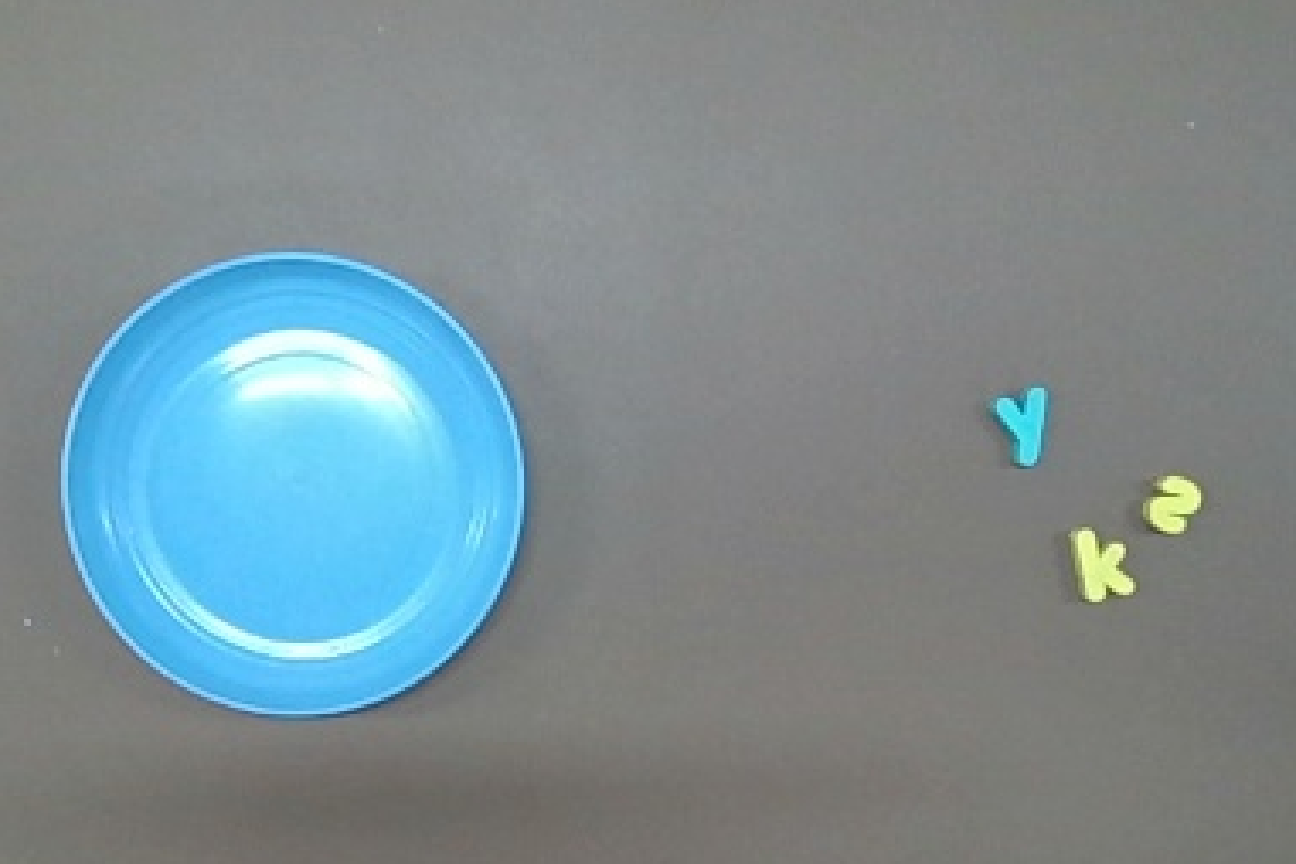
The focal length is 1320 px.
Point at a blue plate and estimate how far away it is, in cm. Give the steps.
Pixel: (294, 457)
Edges: (292, 253), (292, 716)
Size in the image = 716 - 253 = 463 px
Actual size ≈ 19.9 cm
Distance from the camera = focal length * actual size / size in the image = 1320 * 19.9 / 463 = 56.7 cm
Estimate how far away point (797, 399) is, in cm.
58.4
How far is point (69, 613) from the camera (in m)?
0.591
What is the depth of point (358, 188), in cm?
57.4
